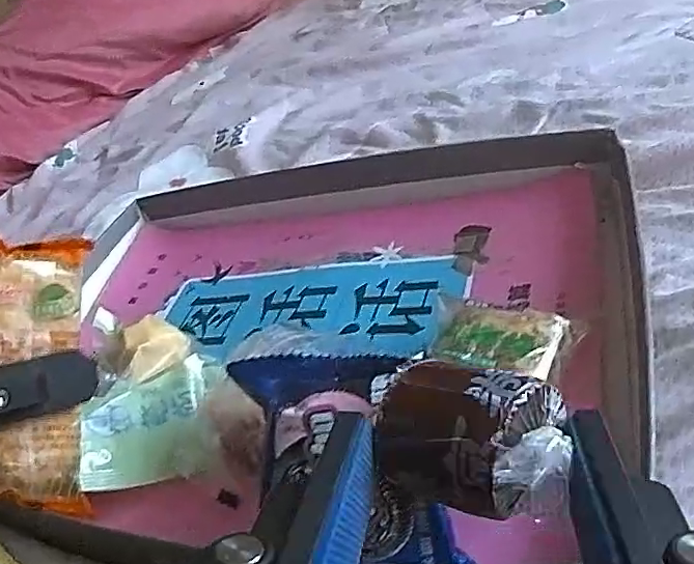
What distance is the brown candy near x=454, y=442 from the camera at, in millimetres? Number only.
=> 112
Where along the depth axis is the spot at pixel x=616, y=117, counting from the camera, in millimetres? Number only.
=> 378
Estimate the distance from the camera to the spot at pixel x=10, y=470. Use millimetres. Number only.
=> 190
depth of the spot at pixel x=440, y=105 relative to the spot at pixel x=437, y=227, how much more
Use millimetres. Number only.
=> 172
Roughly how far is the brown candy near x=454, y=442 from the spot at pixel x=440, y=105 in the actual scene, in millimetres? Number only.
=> 416
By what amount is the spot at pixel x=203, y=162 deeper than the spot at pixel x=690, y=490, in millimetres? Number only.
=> 336
